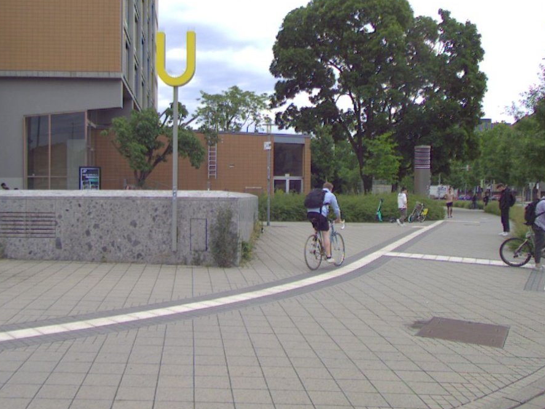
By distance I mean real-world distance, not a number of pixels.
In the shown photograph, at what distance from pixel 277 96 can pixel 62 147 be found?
103 ft

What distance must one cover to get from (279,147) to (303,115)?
1471 centimetres

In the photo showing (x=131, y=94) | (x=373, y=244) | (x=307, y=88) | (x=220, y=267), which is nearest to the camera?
(x=220, y=267)

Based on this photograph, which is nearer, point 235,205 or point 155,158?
point 235,205

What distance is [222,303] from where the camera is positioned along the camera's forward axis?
805cm

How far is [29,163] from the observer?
3907 centimetres

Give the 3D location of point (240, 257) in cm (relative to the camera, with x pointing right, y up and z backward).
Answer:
(-66, -104, -1233)

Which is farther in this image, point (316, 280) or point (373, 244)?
point (373, 244)

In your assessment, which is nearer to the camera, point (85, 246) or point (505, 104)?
point (85, 246)

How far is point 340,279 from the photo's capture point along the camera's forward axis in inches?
420

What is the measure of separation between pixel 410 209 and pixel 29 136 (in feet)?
80.3

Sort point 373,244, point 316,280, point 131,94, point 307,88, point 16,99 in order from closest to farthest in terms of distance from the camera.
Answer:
1. point 316,280
2. point 373,244
3. point 16,99
4. point 131,94
5. point 307,88

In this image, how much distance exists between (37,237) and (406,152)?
43918 mm

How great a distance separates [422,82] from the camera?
6025cm

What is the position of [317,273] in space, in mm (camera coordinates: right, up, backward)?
(786, -1203, -11142)

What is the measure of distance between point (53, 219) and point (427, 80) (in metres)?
43.9

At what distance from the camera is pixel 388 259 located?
14.0m

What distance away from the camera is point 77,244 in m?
11.9

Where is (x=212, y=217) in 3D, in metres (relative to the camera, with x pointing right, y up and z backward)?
(-1.18, -0.25, -11.90)

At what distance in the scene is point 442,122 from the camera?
191 ft

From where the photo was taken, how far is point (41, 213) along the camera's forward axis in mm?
11923

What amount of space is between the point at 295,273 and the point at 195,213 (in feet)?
7.57

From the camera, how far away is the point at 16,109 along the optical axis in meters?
32.7
